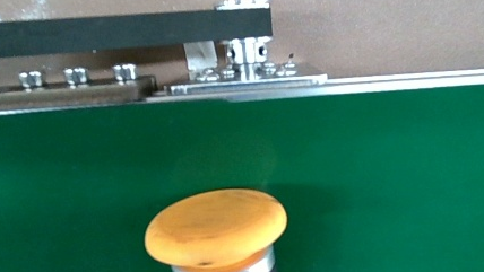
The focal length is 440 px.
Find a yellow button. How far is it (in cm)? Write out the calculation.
Position in the image: (210, 234)
Edge pixels: (146, 247), (286, 219)
Size in the image = √((286 − 146)² + (247 − 219)²) = 143 px
Physical size ≈ 3.8 cm
Depth = focal length × physical size ÷ size in the image = 440 × 3.8 ÷ 143 = 11.7 cm
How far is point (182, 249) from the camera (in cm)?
10.9
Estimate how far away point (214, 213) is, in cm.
12.0
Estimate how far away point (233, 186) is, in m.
0.138
